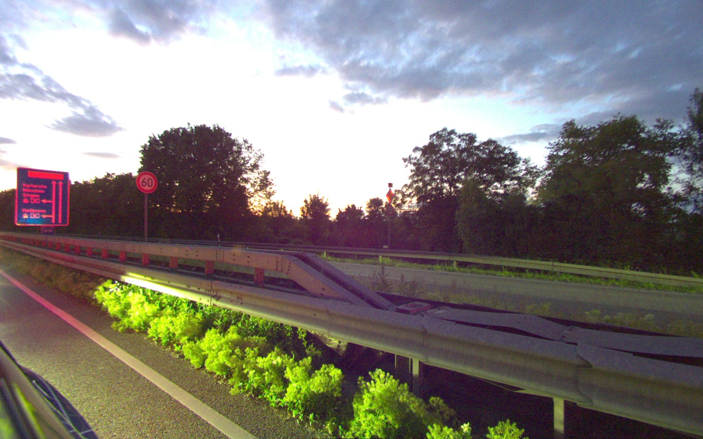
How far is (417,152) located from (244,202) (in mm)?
17185

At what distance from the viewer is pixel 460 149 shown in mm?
33084

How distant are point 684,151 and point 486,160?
63.6ft

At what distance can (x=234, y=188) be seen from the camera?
116ft

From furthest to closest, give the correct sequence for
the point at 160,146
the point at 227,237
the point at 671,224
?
the point at 160,146 → the point at 227,237 → the point at 671,224

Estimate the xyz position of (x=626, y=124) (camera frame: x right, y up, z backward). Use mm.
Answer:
(9969, 3252, -12990)

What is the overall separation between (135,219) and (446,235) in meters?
40.6

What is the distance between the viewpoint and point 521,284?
37.9ft

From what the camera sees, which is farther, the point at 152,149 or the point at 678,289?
the point at 152,149

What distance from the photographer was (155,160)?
37.7m

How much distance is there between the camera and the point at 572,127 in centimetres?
1541

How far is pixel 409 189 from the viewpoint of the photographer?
36826mm

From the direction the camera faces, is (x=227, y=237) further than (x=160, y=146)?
No

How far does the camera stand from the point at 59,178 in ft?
73.5

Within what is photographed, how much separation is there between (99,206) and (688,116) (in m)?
62.0

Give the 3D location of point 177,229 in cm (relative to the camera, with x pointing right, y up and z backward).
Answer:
(-1840, -115, -3982)

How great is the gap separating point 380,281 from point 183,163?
93.1ft

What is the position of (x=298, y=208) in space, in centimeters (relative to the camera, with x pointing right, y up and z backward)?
(-562, 110, -4287)

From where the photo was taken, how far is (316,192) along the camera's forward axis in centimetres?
4290

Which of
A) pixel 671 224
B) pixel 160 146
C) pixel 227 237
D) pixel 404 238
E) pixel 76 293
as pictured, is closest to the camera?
pixel 76 293

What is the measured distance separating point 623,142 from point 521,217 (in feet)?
17.3

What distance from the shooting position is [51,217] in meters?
22.1
